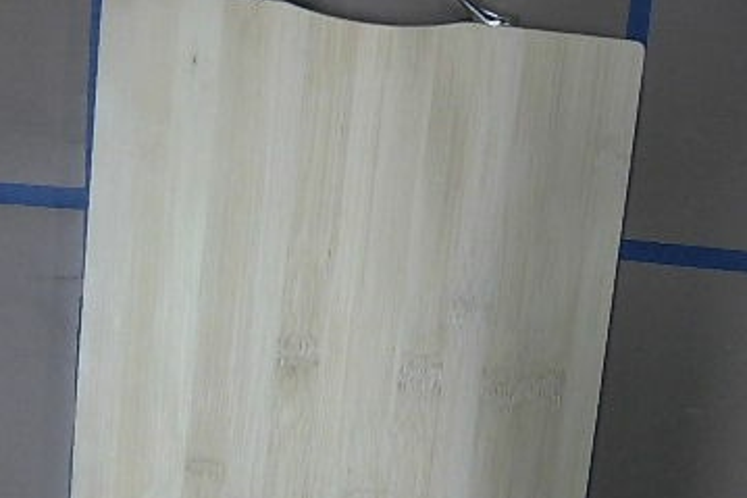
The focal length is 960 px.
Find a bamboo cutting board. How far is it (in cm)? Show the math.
Position in the image: (358, 378)
Opposite edges: (82, 331), (597, 389)
Apparent span = √((597 - 82)² + (389 - 331)²) = 518 px
Physical span ≈ 24.3 cm
Distance from the camera = focal length · physical span / apparent span = 960 · 24.3 / 518 = 45.0 cm
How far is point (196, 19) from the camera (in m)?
0.433
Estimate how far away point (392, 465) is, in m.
0.458
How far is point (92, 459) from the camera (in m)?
0.460
